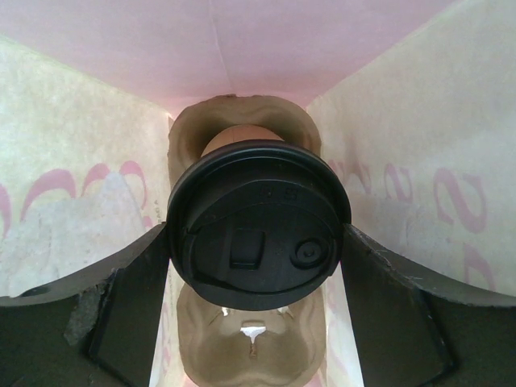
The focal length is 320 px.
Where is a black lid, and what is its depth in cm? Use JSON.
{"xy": [241, 201], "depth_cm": 12.5}
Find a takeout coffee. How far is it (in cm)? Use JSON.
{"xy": [258, 243], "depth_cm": 13.5}
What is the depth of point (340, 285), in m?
0.25
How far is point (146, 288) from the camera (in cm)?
11.2
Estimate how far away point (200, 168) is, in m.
0.13
